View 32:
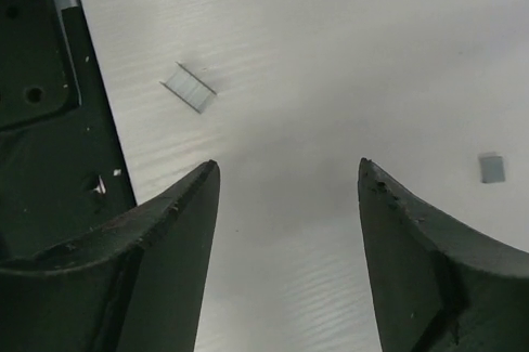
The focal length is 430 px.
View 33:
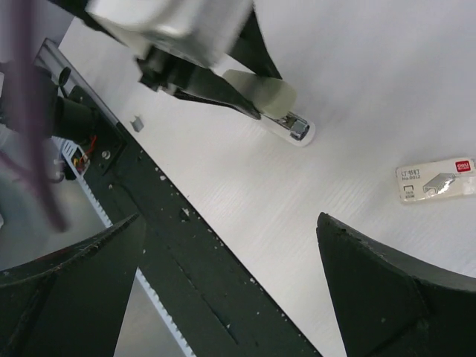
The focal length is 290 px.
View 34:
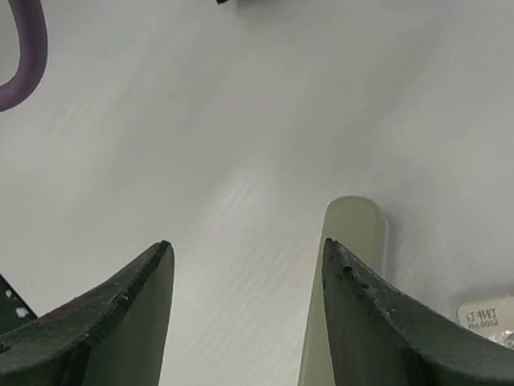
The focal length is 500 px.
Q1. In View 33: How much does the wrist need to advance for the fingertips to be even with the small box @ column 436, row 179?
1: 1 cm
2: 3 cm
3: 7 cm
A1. 3

